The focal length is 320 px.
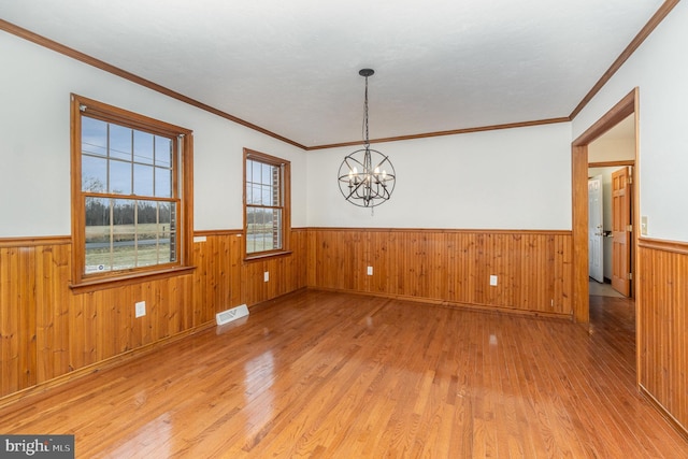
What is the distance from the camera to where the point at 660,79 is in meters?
2.03

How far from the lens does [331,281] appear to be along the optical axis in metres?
5.48

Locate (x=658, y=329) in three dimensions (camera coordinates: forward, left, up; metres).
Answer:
(2.09, -2.04, -0.65)

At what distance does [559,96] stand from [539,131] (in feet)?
2.89

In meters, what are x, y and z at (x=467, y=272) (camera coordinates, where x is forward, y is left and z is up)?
(4.52, -1.73, -0.60)

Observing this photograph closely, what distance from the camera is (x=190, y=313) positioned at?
11.3 feet

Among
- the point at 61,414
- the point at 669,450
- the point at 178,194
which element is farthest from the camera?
the point at 178,194

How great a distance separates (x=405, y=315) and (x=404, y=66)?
288cm

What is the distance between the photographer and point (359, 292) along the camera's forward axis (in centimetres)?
524

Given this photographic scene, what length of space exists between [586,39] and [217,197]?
12.2 feet

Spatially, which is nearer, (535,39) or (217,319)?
(535,39)

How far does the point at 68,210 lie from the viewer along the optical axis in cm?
247

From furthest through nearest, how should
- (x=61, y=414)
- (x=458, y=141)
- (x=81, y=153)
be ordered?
(x=458, y=141)
(x=81, y=153)
(x=61, y=414)

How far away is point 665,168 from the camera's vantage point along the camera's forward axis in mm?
1996

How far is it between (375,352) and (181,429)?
65.8 inches

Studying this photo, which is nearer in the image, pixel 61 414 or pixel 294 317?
pixel 61 414

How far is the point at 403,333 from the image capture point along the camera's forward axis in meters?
3.48

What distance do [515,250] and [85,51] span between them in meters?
4.91

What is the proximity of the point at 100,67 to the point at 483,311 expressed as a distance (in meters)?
4.89

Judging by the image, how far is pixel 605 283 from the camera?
5883mm

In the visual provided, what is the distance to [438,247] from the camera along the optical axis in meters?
4.70

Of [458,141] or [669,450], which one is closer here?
[669,450]

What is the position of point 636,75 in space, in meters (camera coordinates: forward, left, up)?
(2.31, -2.10, 1.10)
